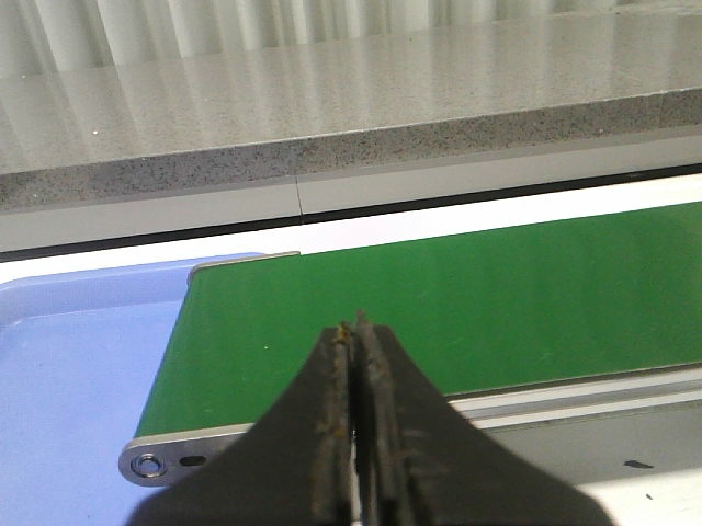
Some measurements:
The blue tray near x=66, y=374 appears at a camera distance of 15.5 in.
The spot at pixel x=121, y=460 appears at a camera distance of 9.7 in.
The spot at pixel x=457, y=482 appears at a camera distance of 2.5 in.
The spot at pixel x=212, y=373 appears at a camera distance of 11.0 in.
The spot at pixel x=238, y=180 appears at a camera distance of 21.4 in.
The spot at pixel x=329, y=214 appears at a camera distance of 22.7 in.
